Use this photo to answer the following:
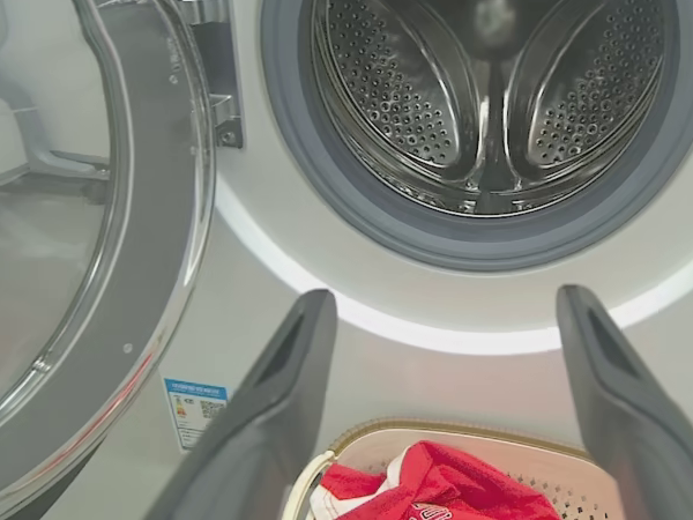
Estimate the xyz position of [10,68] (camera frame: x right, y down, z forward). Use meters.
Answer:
(-0.131, -0.075, 0.233)

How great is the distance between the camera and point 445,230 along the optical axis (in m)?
0.475

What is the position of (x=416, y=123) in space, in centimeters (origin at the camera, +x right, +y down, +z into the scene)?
(9.2, -17.6, 71.7)

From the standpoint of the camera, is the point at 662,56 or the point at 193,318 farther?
the point at 193,318

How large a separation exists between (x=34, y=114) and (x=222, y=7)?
0.621 feet

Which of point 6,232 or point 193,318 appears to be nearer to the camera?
point 6,232

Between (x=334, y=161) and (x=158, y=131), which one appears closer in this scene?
(x=158, y=131)

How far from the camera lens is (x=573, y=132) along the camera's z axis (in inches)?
26.18

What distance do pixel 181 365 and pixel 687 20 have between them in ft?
1.707

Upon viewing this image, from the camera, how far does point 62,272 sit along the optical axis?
313mm

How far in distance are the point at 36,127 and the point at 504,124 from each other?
560mm

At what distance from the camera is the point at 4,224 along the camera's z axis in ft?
0.854

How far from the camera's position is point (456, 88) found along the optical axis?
680 millimetres

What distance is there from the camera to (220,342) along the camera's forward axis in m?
0.549

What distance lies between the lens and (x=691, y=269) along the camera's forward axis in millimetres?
411

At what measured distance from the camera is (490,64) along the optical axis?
0.648 m

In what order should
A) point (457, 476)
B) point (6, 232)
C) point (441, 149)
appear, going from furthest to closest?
1. point (441, 149)
2. point (457, 476)
3. point (6, 232)

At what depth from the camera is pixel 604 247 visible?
0.431m

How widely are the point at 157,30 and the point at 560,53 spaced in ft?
1.675

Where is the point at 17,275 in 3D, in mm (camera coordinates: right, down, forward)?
(-148, 7, 280)

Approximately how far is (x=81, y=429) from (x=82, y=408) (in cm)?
1.7

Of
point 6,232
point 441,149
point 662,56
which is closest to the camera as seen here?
point 6,232

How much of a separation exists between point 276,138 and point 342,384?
0.778 feet
